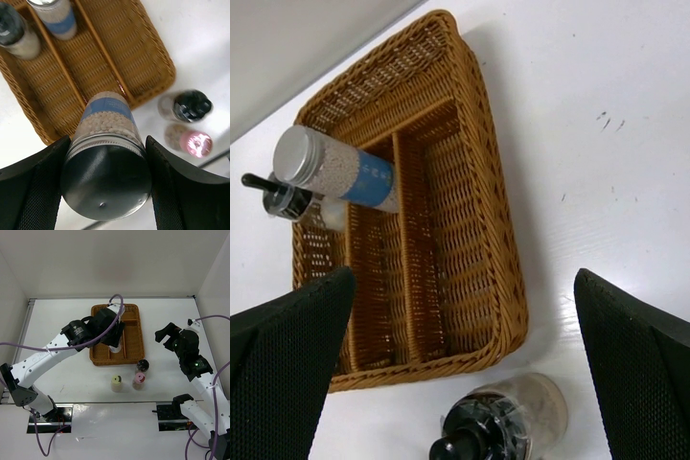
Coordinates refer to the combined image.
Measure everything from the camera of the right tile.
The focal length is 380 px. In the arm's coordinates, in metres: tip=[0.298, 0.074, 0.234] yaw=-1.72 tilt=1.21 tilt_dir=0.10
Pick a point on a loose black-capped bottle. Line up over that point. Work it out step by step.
Loose black-capped bottle: pixel (498, 422)
Going straight down, the gripper lands at: (613, 304)
Gap right in the picture ≈ -0.053 m
Gap up in the picture ≈ -0.080 m
Picture right, in the arm's axes = (cos(yaw), sin(yaw)) = (cos(-1.72), sin(-1.72)) = (-0.149, -0.989)
Picture up, in the arm's axes = (-sin(yaw), cos(yaw)) = (0.989, -0.149)
Move = gap right × picture right + gap up × picture up = -0.053 × (-0.149, -0.989) + (-0.080) × (0.989, -0.149) = (-0.071, 0.064) m
Target = tip + move = (0.298, 0.074) + (-0.071, 0.064) = (0.227, 0.138) m
Length of the move = √((-0.071)² + 0.064²) = 0.096 m
Lined up before the move (within 0.02 m)? 0.096 ≥ 0.02, so no
